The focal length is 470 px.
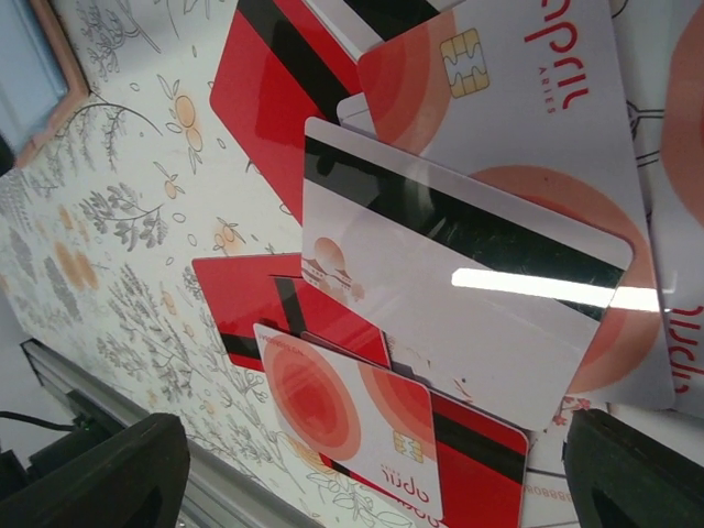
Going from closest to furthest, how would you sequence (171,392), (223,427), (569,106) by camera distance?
(569,106) < (223,427) < (171,392)

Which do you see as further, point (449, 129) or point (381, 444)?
point (381, 444)

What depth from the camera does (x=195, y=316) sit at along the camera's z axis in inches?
9.36

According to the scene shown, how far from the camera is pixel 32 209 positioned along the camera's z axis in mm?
371

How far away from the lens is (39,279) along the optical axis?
0.46m

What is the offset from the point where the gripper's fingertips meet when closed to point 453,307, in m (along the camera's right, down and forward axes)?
(0.020, -0.024, 0.024)

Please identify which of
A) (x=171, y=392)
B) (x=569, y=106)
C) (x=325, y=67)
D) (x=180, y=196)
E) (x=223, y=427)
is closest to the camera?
(x=569, y=106)

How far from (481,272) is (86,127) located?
8.59 inches

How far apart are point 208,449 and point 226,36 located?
0.26 meters

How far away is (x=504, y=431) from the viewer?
122mm

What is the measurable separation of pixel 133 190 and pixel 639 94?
216 millimetres

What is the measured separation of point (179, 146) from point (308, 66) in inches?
3.26

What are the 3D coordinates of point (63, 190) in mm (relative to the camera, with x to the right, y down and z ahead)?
(-181, -46, 302)

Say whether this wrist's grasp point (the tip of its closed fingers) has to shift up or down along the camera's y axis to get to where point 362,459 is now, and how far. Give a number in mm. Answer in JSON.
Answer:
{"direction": "down", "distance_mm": 38}

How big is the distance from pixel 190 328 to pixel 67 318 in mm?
259

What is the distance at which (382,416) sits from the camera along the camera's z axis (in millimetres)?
156

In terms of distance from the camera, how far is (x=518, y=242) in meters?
0.10

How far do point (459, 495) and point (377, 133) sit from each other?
0.364 feet

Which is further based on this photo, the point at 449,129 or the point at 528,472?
the point at 528,472

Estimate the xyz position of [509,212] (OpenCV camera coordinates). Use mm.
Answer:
(34, -11, 100)

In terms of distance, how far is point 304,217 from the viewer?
14.6 centimetres

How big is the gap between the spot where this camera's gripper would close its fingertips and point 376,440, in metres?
0.07

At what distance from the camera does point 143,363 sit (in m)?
0.33

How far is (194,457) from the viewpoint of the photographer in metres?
0.34

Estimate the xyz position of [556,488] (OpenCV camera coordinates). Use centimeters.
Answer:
(5.3, 5.8, 11.9)

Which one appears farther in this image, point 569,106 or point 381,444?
point 381,444

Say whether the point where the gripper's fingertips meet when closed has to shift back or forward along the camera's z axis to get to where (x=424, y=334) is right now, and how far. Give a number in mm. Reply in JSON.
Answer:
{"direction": "forward", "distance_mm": 36}
